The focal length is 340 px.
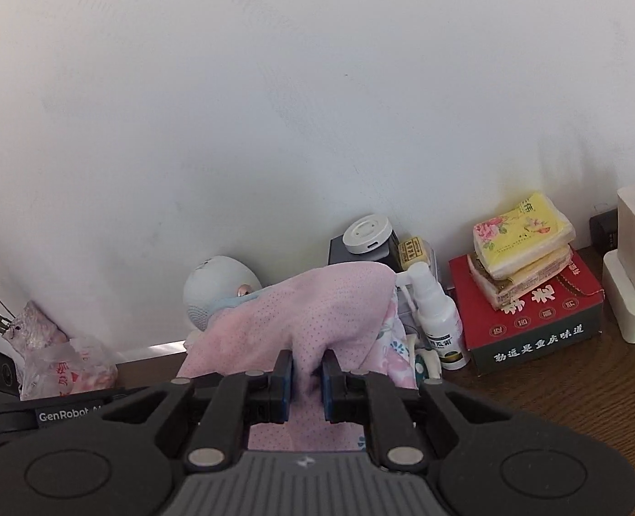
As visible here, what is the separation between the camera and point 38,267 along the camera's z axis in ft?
1.539

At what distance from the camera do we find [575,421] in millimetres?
144

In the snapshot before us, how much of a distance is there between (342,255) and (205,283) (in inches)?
5.10

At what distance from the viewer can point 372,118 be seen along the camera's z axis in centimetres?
22.4

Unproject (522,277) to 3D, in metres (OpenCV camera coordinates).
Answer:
(0.135, 0.011, 0.195)

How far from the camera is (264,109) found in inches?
9.33

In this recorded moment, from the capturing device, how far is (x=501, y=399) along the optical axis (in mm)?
188

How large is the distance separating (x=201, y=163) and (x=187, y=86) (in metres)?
0.071

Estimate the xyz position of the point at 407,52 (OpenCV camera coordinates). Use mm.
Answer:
(59, -135, 188)

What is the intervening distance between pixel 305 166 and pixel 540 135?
0.183 m

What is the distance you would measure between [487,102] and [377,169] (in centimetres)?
9.8

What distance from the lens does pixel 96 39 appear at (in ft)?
0.693

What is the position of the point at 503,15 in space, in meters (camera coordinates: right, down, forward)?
(0.120, -0.157, 0.152)

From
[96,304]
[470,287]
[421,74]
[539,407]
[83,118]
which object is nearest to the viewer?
[539,407]

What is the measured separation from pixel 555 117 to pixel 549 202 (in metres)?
0.063

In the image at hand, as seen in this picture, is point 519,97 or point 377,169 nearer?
point 519,97

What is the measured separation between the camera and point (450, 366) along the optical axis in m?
0.225

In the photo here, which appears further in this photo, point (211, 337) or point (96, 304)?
point (96, 304)

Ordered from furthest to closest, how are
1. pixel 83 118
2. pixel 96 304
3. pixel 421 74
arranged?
pixel 96 304 > pixel 83 118 > pixel 421 74

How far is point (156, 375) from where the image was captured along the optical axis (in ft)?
1.544

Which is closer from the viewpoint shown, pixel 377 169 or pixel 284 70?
pixel 284 70

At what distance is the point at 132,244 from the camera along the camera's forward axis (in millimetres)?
366

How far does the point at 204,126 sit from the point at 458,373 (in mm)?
276
